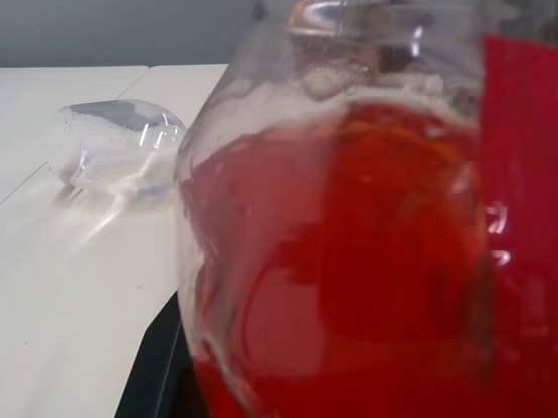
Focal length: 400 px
Query: Work out how far the point at <63, 224> is from the camera's viewpoint.
Options: 39.4 cm | 27.0 cm | 18.5 cm
Result: 27.0 cm
Query: Work out how far the point at <74, 335> is from the camera's viewpoint.
Options: 28.3 cm | 19.6 cm
Result: 19.6 cm
Query: Work out how far the point at <82, 328> is from the camera's viewpoint.
Options: 30.4 cm | 19.9 cm
Result: 19.9 cm
Query: Work out how far the point at <123, 204> is from the camera's viewpoint.
Options: 28.4 cm | 44.8 cm | 18.0 cm
Result: 28.4 cm
Query: Work out how far the point at <108, 269> is from the camera's viewpoint.
Options: 13.1 cm | 7.3 cm | 23.3 cm | 41.6 cm
Result: 23.3 cm
Query: Work out how far the point at <40, 366> is from the camera's viewpoint.
Options: 18.2 cm | 9.0 cm | 75.7 cm | 37.2 cm
Result: 18.2 cm
Query: What's the camera depth reading for the point at <99, 167>?
Options: 226.5 cm | 113.3 cm | 56.7 cm | 28.3 cm
Result: 28.3 cm
Query: Estimate the real-world distance between the point at <99, 167> and the point at <123, 204>.
Options: 6.4 cm | 0.8 cm | 1.6 cm | 3.2 cm
Result: 3.2 cm
